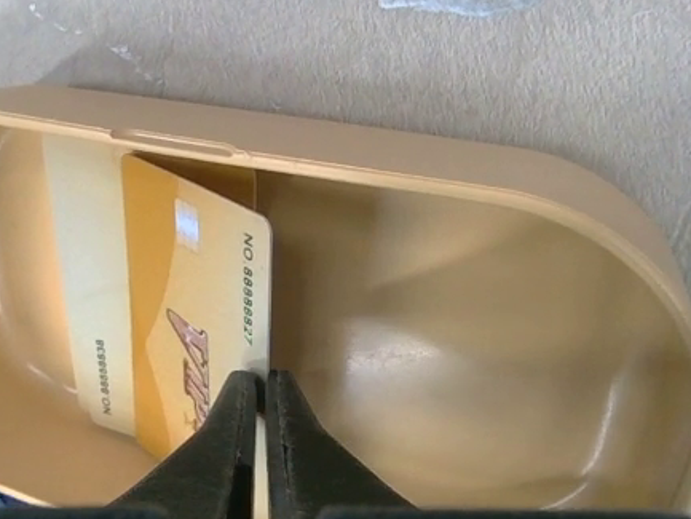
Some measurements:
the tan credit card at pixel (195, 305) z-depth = 15.3cm
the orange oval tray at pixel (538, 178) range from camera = 12.1cm
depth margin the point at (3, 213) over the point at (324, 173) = 7.4cm
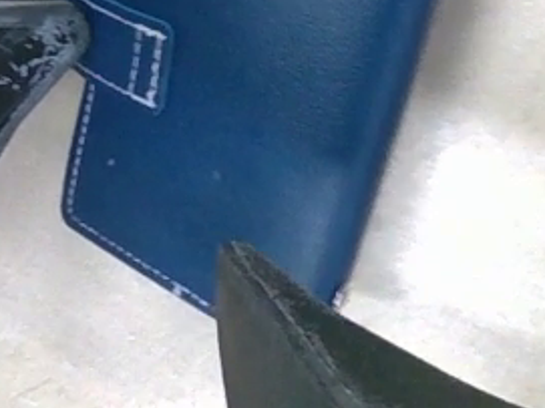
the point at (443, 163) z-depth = 20.5cm
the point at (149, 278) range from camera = 22.4cm
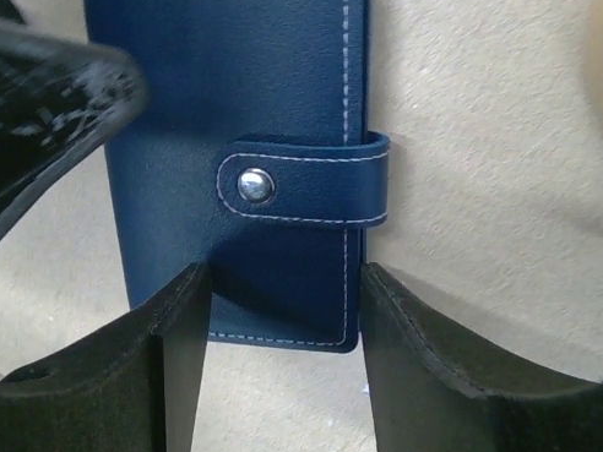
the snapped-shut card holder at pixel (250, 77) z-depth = 13.0cm
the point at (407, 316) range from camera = 10.3cm
